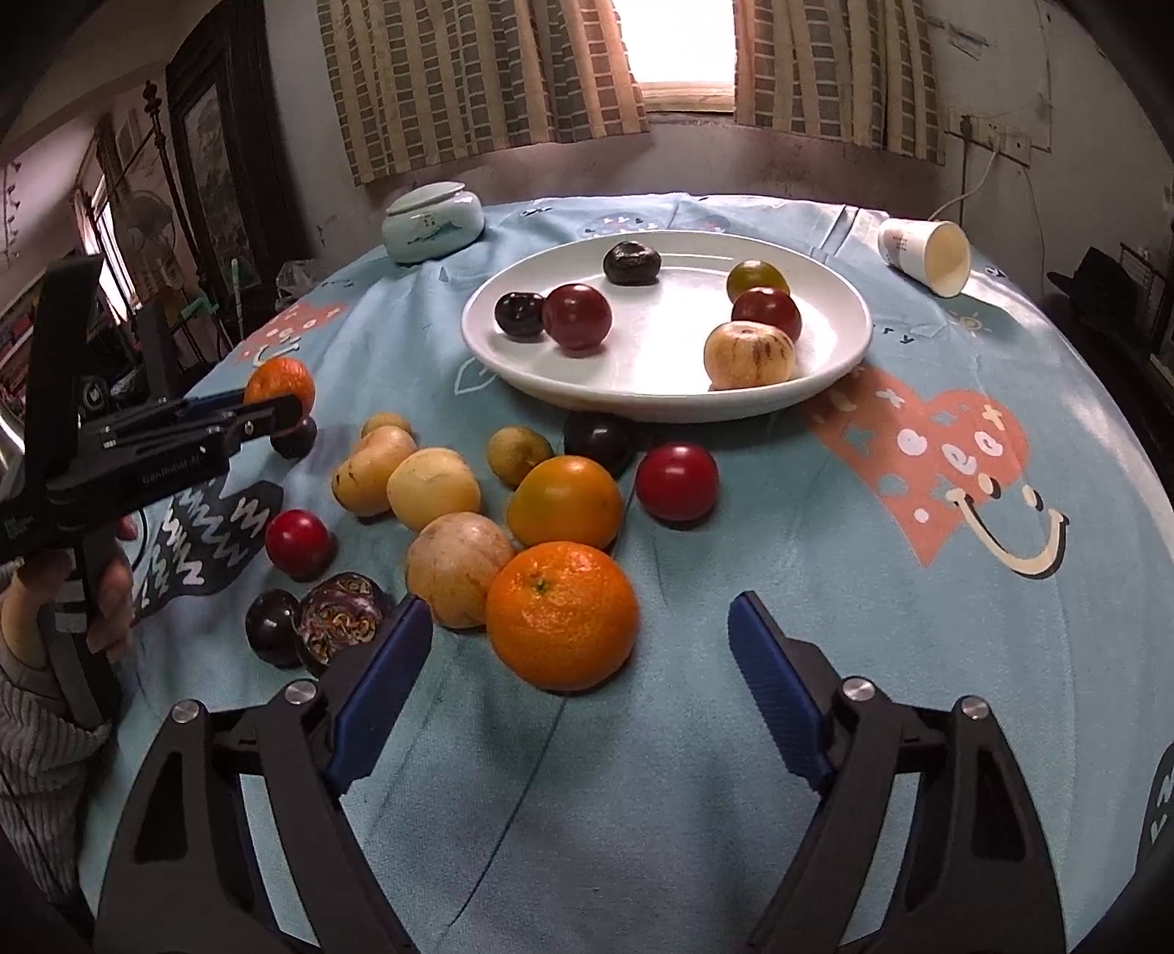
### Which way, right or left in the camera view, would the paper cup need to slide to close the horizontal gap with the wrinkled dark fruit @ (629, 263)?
Left.

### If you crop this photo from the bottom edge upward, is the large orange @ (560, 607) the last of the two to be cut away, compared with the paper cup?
No.

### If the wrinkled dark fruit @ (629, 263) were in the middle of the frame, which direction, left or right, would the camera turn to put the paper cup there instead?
Right.

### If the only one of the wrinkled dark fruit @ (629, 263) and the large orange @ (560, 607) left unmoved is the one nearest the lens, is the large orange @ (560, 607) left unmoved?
Yes.

